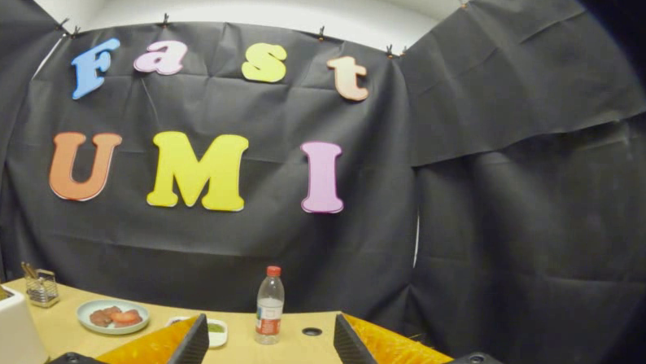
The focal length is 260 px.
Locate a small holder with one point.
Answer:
[41,287]

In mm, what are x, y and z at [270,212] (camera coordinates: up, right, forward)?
(-125, -190, 935)

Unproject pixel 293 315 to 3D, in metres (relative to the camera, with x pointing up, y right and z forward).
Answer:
(-0.452, -0.075, 0.680)

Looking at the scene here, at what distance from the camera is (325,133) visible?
107.7cm

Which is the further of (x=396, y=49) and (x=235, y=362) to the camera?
(x=396, y=49)

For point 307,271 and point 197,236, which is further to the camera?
point 307,271

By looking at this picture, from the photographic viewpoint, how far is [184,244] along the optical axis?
0.79 m

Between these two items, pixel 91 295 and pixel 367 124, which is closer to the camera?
pixel 91 295

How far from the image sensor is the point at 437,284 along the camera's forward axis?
895 millimetres

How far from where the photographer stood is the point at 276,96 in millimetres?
1042

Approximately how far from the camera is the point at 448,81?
37.99 inches

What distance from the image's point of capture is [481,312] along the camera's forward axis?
0.65m

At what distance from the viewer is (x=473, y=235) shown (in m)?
0.81

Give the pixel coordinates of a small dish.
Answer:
(216, 330)

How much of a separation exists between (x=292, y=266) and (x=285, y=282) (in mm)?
73

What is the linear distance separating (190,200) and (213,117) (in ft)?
1.25

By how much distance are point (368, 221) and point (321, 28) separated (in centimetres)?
114.9

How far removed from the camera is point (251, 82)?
1.01 m

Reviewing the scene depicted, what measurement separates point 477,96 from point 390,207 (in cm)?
64.8

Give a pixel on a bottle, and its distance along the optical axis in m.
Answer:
[269, 304], 0.512 m
